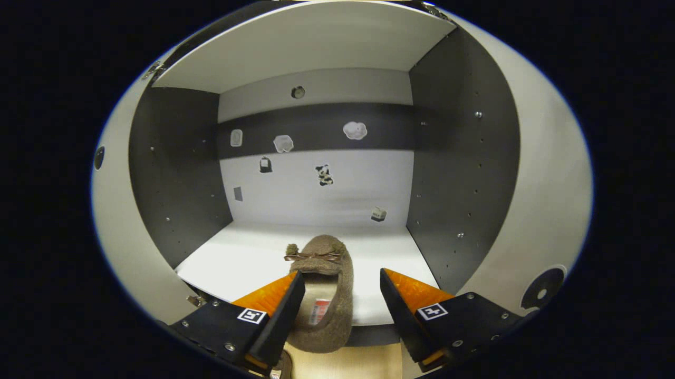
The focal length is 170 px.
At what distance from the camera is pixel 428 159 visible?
0.886 feet

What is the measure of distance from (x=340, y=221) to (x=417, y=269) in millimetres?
229

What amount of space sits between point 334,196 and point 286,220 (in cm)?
15.1

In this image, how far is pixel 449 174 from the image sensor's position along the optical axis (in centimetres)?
20.4

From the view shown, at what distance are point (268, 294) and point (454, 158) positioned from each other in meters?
0.27

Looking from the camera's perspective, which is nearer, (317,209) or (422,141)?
(422,141)

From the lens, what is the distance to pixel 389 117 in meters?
0.32

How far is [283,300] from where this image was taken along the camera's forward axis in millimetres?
92

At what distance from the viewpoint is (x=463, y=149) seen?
0.16 m

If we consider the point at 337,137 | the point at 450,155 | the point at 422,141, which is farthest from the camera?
the point at 337,137

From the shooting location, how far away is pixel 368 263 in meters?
0.28

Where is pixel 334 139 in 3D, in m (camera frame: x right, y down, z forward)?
(-0.008, -0.132, 0.347)

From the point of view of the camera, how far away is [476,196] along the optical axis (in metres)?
0.14

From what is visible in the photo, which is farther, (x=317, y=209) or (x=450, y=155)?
(x=317, y=209)

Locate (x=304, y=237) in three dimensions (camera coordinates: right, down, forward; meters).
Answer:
(-0.081, 0.118, 0.379)

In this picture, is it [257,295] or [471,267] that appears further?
[471,267]

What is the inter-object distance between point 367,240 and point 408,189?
0.547 ft

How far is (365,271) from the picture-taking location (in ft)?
0.85

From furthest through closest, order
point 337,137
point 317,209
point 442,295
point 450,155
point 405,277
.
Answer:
point 317,209, point 337,137, point 450,155, point 405,277, point 442,295

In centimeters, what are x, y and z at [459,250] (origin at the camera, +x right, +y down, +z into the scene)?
(15.6, 8.4, 16.4)

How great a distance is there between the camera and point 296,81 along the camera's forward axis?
0.30 meters

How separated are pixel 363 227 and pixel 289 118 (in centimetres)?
34.8

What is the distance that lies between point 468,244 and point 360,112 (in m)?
0.34
